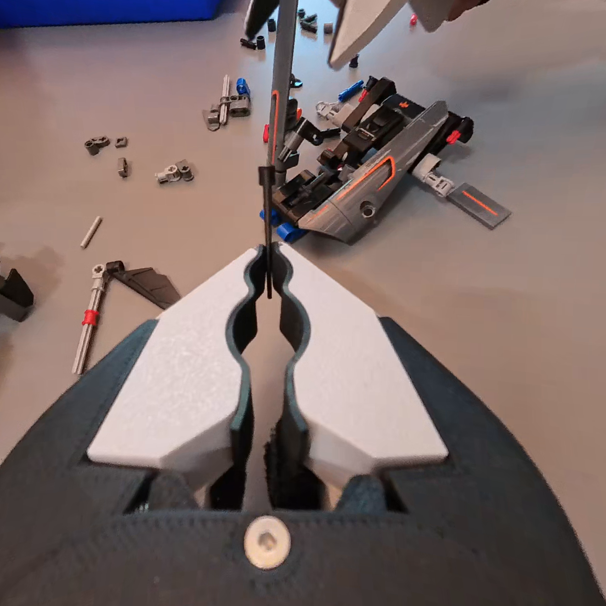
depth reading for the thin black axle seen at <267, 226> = 14.9 cm
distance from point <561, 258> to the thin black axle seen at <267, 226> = 16.0 cm
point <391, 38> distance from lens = 30.6 cm
